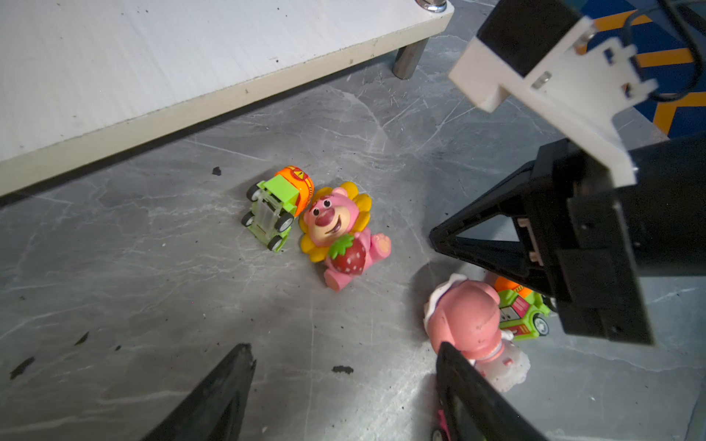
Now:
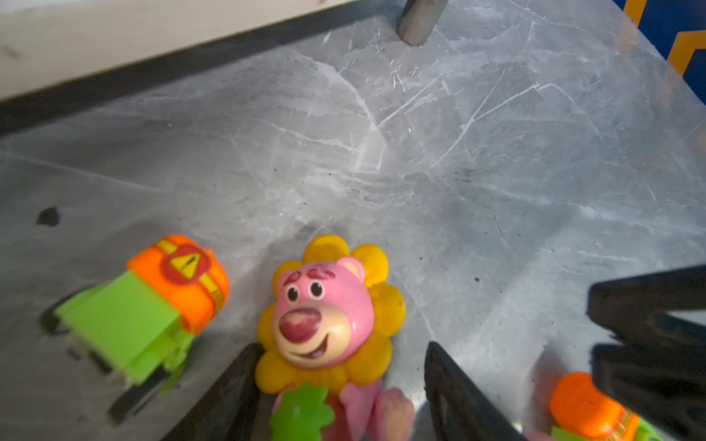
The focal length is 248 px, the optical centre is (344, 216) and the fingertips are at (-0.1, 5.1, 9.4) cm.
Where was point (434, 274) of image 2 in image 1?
[419, 209]
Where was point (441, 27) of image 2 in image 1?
[421, 67]
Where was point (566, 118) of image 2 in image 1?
[513, 120]
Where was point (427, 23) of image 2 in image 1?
[410, 65]
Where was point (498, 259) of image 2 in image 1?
[461, 203]
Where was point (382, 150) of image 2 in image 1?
[385, 140]
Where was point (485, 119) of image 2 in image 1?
[452, 122]
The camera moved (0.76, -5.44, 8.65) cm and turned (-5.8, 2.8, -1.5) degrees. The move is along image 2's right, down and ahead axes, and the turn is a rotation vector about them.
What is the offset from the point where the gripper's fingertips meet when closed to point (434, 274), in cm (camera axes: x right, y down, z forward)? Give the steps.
In image 1: (419, 209)
Lens distortion: small
Without the rotation = (419, 209) rotated by (5.8, -2.8, 1.5) degrees = (407, 186)
Shift in y = 186 - 274 = -88 px
Pixels from centre = 186 - 216 = -30 px
Depth = (focal length * move down - pixels from centre * move ahead) / shift = (248 * (-5.44) - (-30) * 8.65) / (-88) = (-1349.12 - (-259.5)) / (-88) = -1089.62 / (-88) = 12.4 cm
Right of the camera ≈ 4.5 cm
Down from the camera ≈ 2.7 cm
Offset = (right, down, depth) - fingertips = (4.5, 2.7, 12.4) - (-0.1, 5.1, 9.4) = (4.6, -2.4, 3.0) cm
Would closing now pinch that exact spot? no
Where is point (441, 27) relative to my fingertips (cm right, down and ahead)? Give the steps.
In image 1: (421, 67)
Lens distortion: small
Without the rotation = (421, 67) rotated by (5.8, -2.8, 1.5) degrees = (417, 35)
Shift in x = 417 - 441 = -24 px
Pixels from centre = 417 - 344 = 73 px
Depth = (focal length * move right - pixels from centre * move ahead) / shift = (248 * 0.76 - 73 * 8.65) / (-24) = (188.48 - 631.45) / (-24) = -442.97 / (-24) = 18.5 cm
Right of the camera ≈ 7.3 cm
Down from the camera ≈ -13.2 cm
Offset = (right, down, depth) - fingertips = (7.3, -13.2, 18.5) - (-0.1, 5.1, 9.4) = (7.4, -18.3, 9.1) cm
Would closing now pinch that exact spot? no
